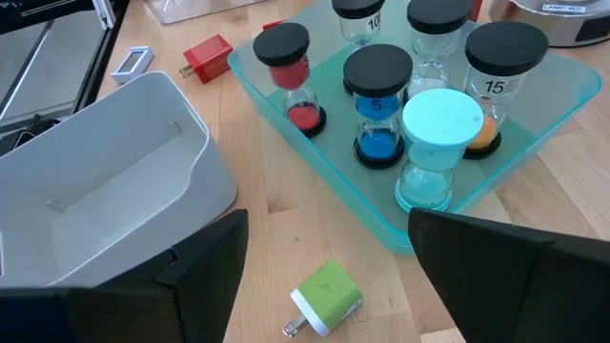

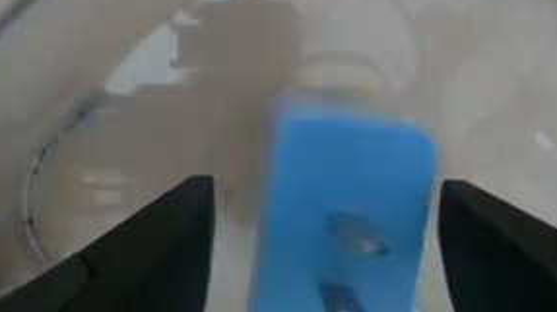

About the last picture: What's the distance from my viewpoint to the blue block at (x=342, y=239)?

114 mm

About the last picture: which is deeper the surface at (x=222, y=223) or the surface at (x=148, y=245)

the surface at (x=222, y=223)

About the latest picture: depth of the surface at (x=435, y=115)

167 mm

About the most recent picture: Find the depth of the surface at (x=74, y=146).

162 mm

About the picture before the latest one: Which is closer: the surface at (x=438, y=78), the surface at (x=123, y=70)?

the surface at (x=438, y=78)

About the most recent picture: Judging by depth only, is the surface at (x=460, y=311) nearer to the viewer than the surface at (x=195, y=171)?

yes

